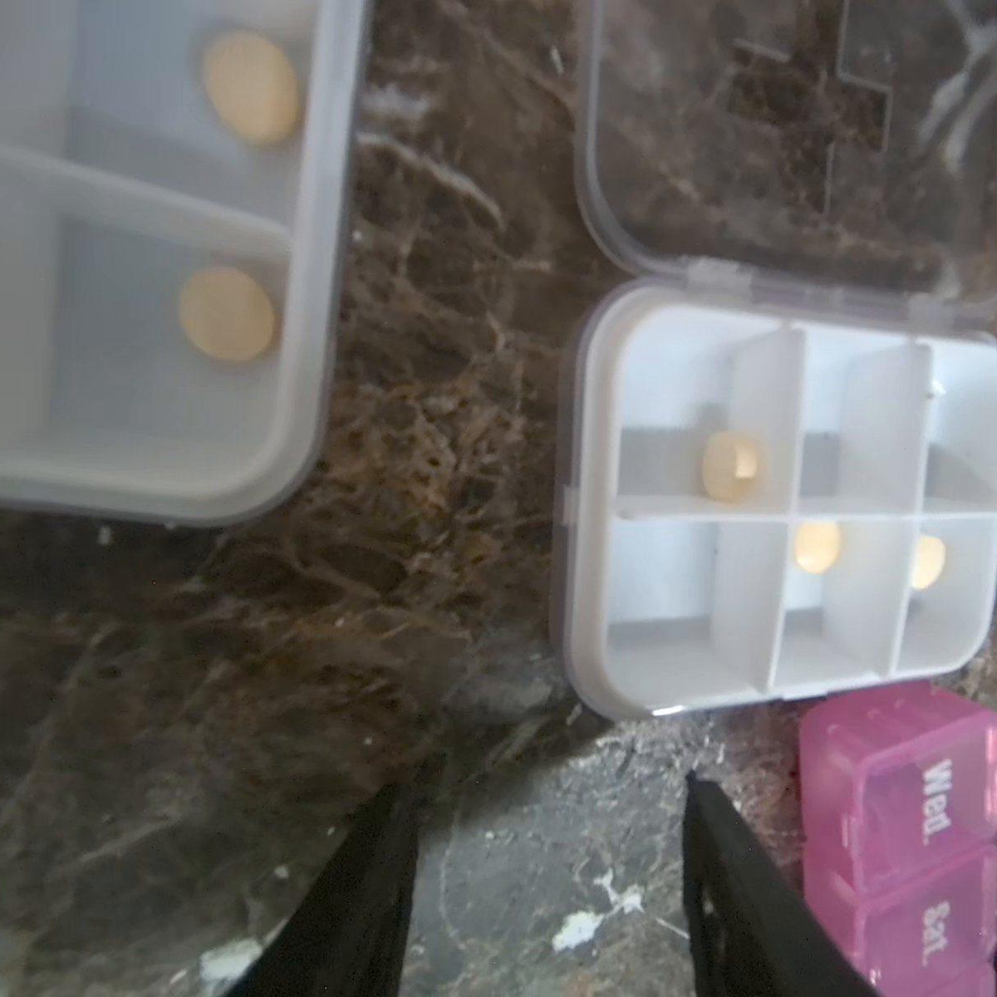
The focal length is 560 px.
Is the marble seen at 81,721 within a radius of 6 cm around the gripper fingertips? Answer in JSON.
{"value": false}

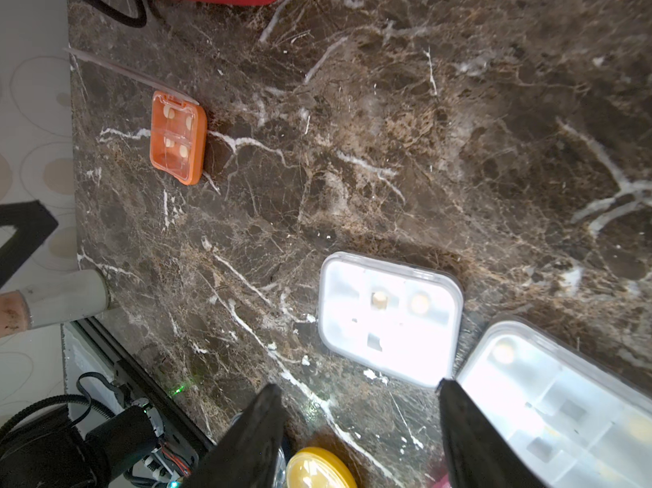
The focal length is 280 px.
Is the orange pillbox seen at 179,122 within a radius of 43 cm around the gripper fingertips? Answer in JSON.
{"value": true}

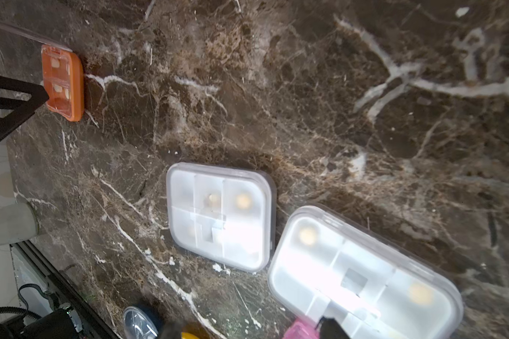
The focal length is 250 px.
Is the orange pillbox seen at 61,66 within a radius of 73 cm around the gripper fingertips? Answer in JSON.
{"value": true}

